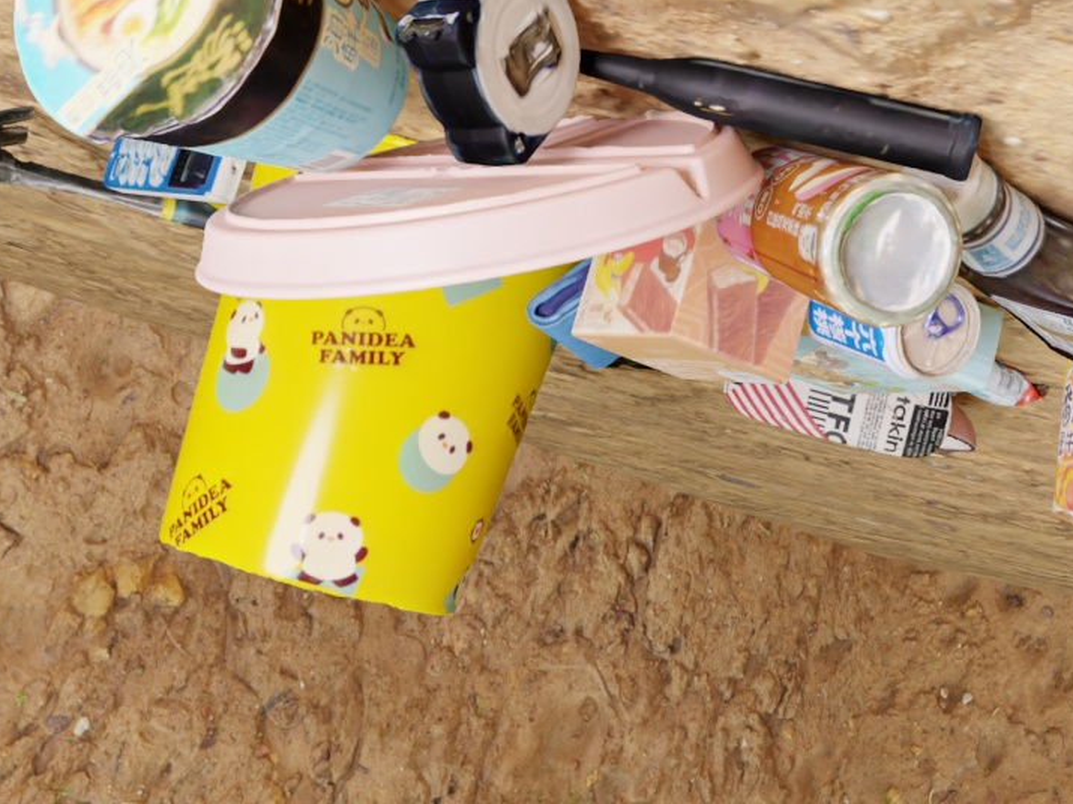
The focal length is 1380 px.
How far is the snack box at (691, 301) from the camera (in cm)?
70.2
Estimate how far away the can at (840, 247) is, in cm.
56.4
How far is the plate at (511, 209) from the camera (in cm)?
56.1
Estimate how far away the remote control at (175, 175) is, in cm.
90.1
